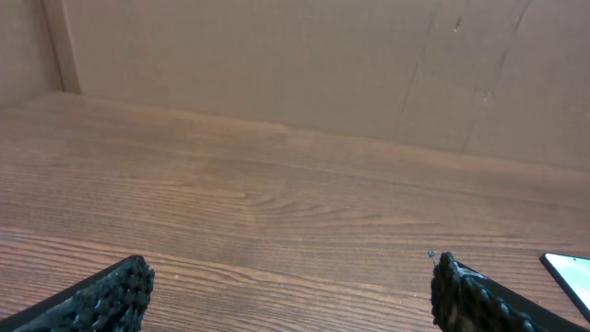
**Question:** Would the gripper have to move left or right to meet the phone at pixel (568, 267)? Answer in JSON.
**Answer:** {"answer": "right"}

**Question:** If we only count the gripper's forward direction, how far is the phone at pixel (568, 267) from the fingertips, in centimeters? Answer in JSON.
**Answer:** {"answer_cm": 19.0}

